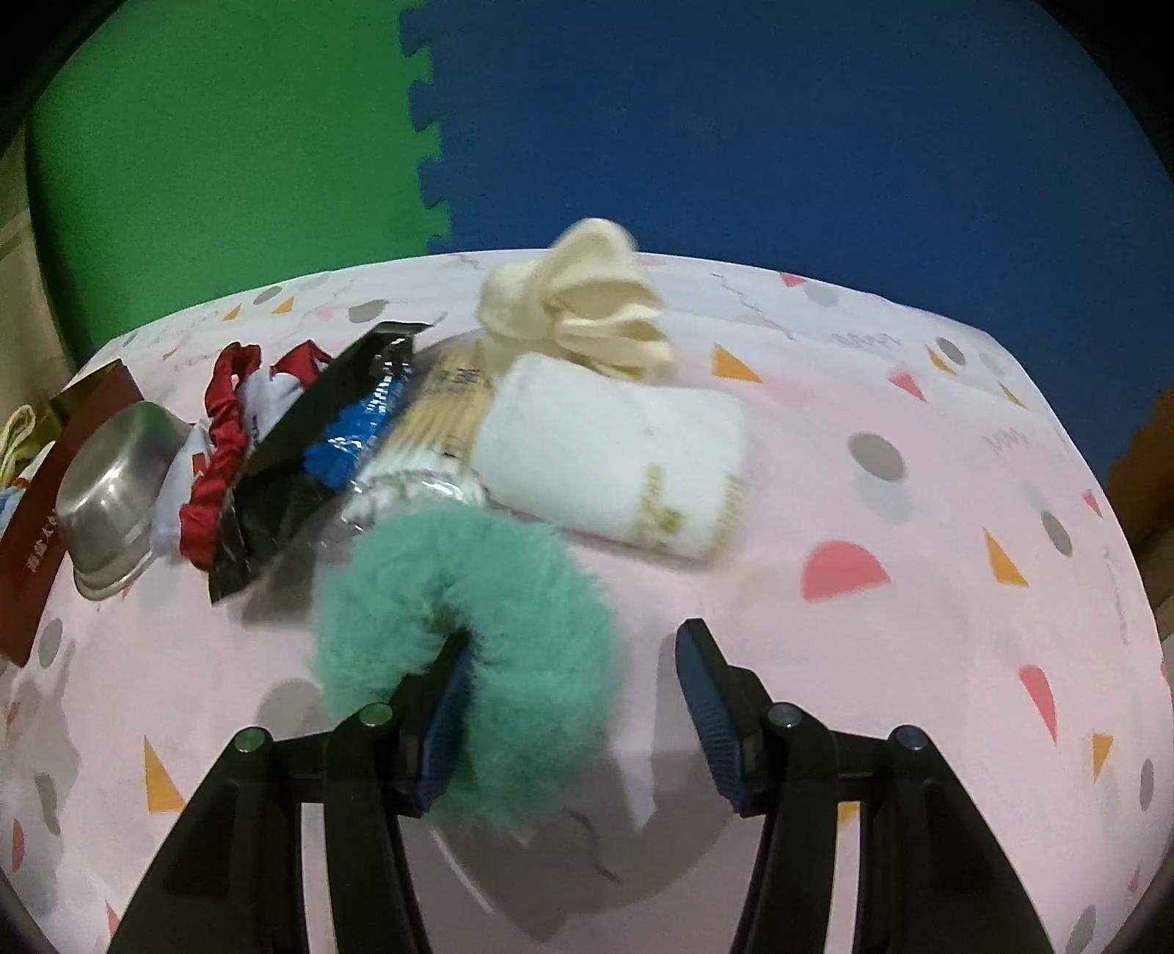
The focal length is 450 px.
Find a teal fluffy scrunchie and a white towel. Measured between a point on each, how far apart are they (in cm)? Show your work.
Teal fluffy scrunchie: at (430, 571), depth ≈ 10.7 cm
White towel: at (625, 461), depth ≈ 13.0 cm
Difference across the image ≈ 5.8 cm
Depth difference = 13.0 - 10.7 = 2.3 cm
Distance = √(difference across the image² + depth difference²) = √(5.8² + 2.3²) = 6.2 cm
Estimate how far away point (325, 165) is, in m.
0.264
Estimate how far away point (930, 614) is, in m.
0.124
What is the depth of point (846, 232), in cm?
26.5
